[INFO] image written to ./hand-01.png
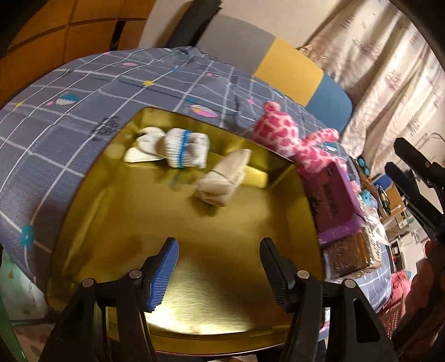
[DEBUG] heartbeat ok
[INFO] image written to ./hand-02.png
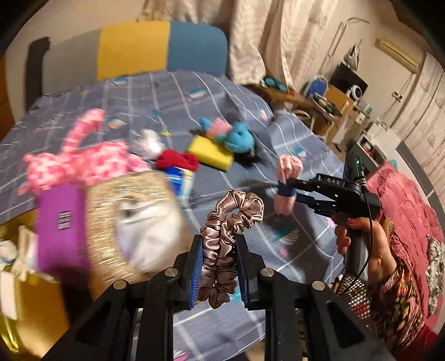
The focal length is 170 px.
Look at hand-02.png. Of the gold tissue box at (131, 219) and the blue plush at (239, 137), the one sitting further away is the blue plush.
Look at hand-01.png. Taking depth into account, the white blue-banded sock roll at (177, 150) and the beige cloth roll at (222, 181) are 70 mm apart.
